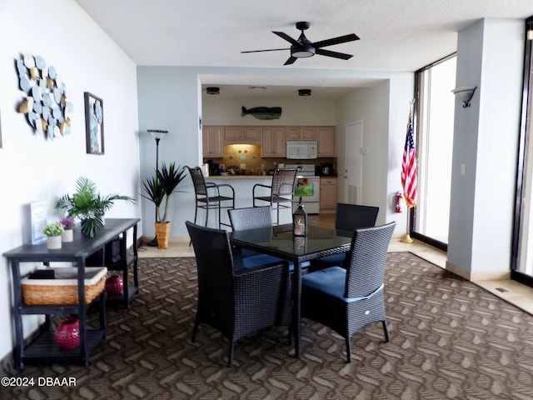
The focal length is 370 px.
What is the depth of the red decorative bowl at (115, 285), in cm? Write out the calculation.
Opposite edges: (114, 274), (114, 295)
Real size: about 17.8 cm
Size in pixels = 295 - 274 = 21 px
Distance from the camera = focal length * real size / size in pixels = 370 * 17.8 / 21 = 313.6 cm
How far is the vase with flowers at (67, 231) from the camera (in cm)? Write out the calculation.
Opposite edges: (66, 216), (69, 242)
Real size: about 16.7 cm
Size in pixels = sqrt((69 - 66)^2 + (242 - 216)^2) = 26 px
Distance from the camera = focal length * real size / size in pixels = 370 * 16.7 / 26 = 237.7 cm
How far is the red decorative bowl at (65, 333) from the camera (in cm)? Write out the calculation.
Opposite edges: (67, 317), (67, 349)
Real size: about 19.3 cm
Size in pixels = 349 - 317 = 32 px
Distance from the camera = focal length * real size / size in pixels = 370 * 19.3 / 32 = 223.2 cm
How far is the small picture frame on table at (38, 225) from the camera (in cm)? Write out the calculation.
Opposite edges: (38, 201), (40, 243)
Real size: about 27.9 cm
Size in pixels = sqrt((40 - 38)^2 + (243 - 201)^2) = 42 px
Distance from the camera = focal length * real size / size in pixels = 370 * 27.9 / 42 = 245.8 cm
